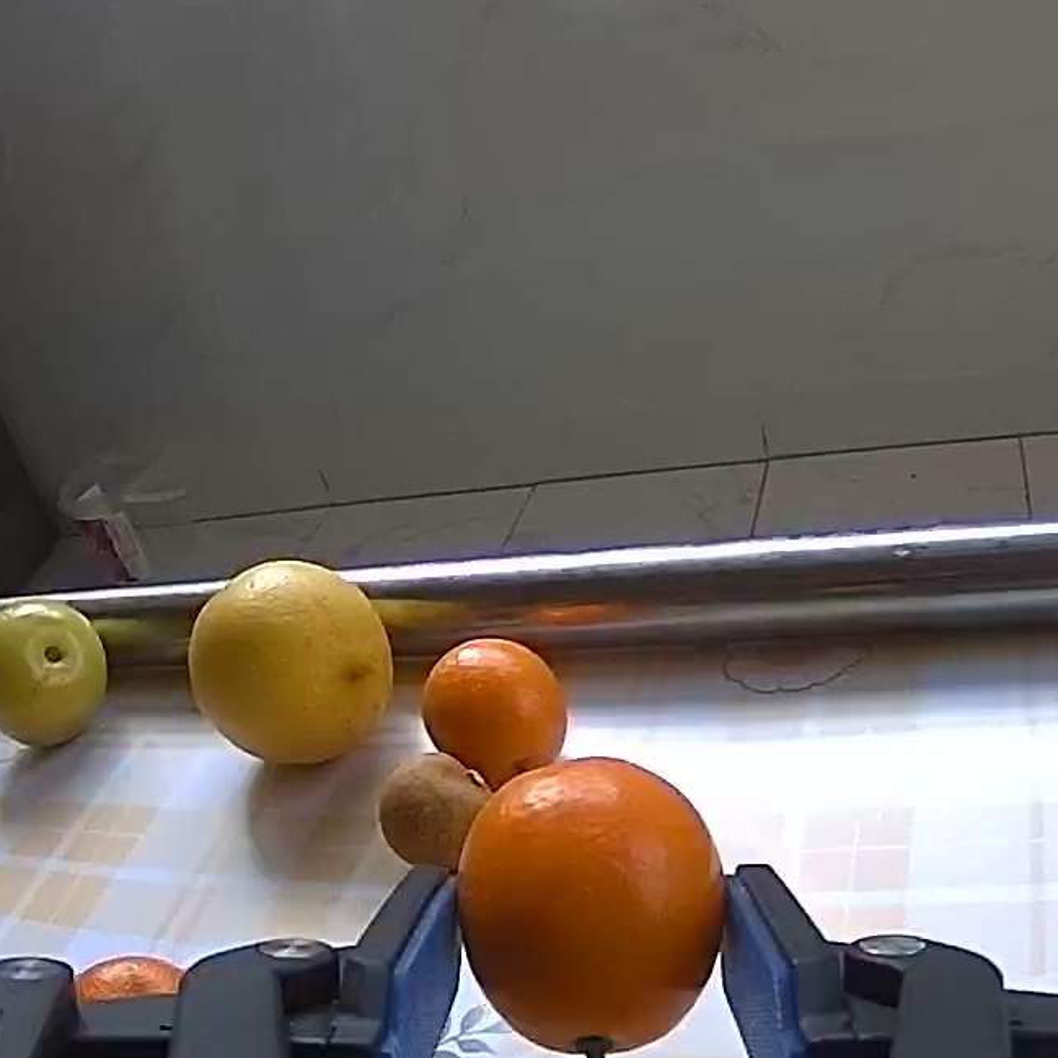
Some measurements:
Q: What's the distance from my viewpoint to the orange at pixel (586, 882)?
A: 5.2 in
Q: Would you mind estimating how wide the orange at pixel (586, 882) is?
A: 1.2 in
Q: Estimate how far the brown fruit at pixel (431, 794) lies from the orange at pixel (586, 882) in the physical scene.
A: 5.9 in
